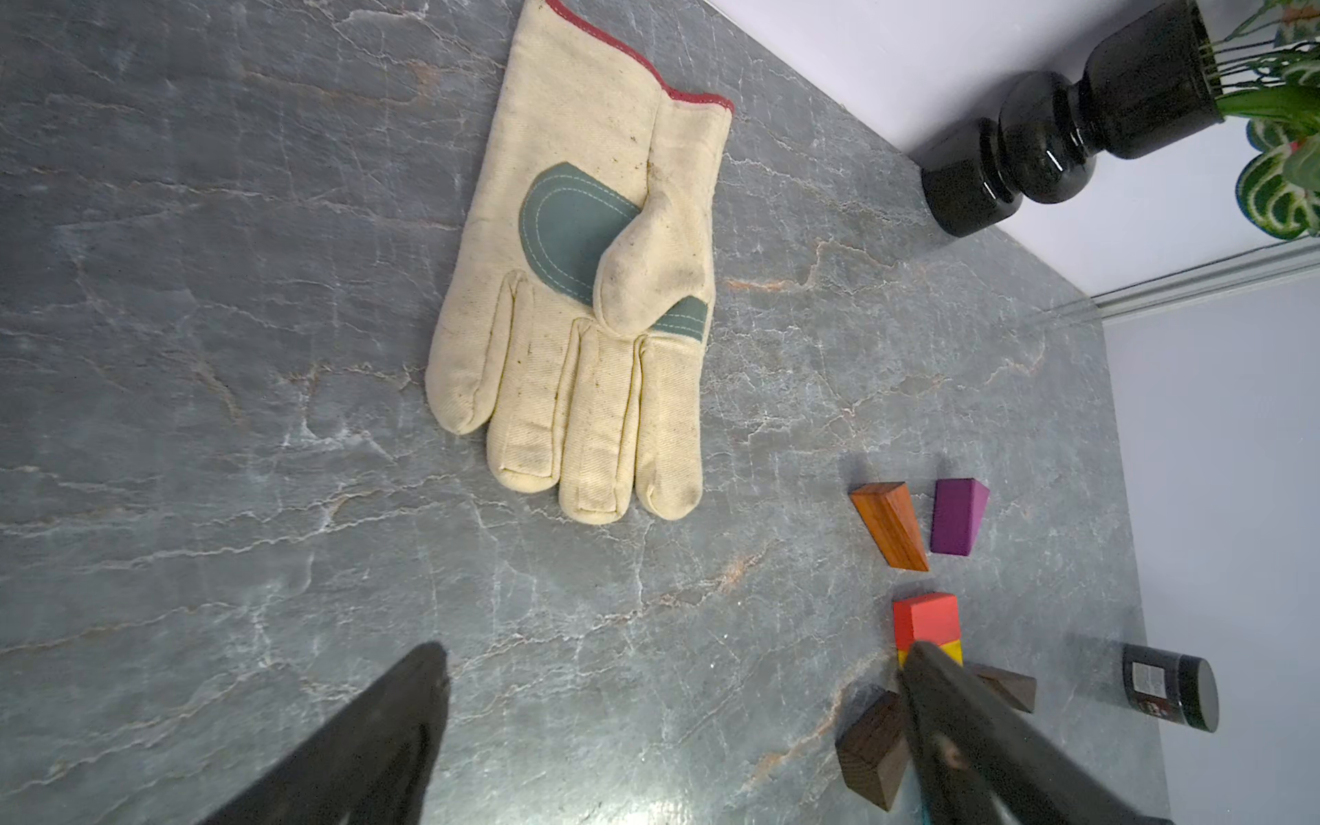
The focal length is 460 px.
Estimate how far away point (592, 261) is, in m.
0.24
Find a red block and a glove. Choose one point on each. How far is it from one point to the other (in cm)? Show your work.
Red block: at (928, 614), depth ~ 33.2 cm
Glove: at (575, 313), depth ~ 22.8 cm
Difference in the image plane ~ 29.5 cm
Depth difference = 33.2 - 22.8 = 10.4 cm
Total distance = sqrt(difference in the image plane**2 + depth difference**2) = sqrt(29.5**2 + 10.4**2) = 31.3 cm
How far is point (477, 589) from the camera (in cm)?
19.7
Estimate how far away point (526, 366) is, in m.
0.21
